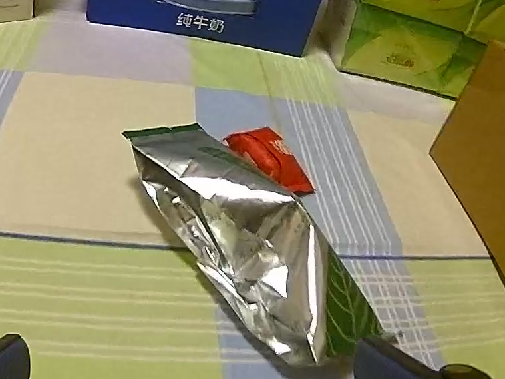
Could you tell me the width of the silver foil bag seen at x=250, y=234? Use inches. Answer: Somewhere near 2.6 in.
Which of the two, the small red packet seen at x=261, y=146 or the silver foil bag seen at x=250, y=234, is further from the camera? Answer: Looks like the small red packet.
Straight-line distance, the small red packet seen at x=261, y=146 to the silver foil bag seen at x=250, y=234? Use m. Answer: That's roughly 0.095 m.
